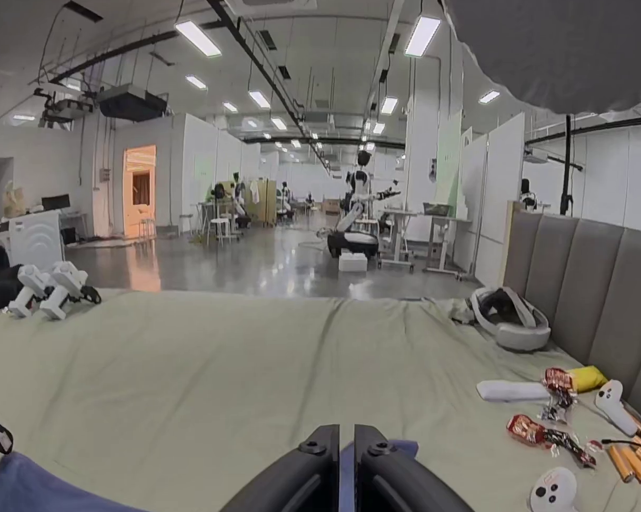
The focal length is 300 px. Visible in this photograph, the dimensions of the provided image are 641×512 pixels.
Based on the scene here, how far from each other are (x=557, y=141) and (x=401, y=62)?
5.14 meters

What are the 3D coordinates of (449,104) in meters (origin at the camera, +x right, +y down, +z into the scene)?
(2.547, -3.239, 5.388)

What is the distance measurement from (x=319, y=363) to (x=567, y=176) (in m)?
1.34

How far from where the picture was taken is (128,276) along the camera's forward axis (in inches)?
137.03

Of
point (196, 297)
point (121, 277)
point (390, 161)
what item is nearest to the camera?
point (196, 297)

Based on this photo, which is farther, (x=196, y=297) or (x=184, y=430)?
(x=196, y=297)

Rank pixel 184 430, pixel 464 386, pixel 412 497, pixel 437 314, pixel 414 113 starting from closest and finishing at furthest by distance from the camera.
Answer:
pixel 412 497
pixel 184 430
pixel 464 386
pixel 437 314
pixel 414 113

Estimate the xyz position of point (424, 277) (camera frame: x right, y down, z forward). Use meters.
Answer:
(1.248, 0.235, 3.443)

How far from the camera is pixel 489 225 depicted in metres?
2.85

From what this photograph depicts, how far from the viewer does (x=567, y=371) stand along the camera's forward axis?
451 mm

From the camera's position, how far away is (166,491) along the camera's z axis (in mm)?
248

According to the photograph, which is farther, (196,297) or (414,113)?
(414,113)

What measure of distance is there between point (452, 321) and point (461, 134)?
3.42m

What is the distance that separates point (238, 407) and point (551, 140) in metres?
10.14

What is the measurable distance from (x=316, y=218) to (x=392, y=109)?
10.856ft

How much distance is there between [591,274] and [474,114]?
673.5cm

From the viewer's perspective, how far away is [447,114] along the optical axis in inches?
213.73

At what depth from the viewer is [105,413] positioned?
1.190ft

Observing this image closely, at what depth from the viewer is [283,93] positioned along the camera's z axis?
7315 mm

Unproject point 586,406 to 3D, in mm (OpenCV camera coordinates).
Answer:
(509, 265, 365)

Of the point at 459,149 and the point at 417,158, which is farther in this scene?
the point at 417,158

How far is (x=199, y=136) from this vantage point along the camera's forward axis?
270.37 inches

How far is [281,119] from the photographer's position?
24.603ft
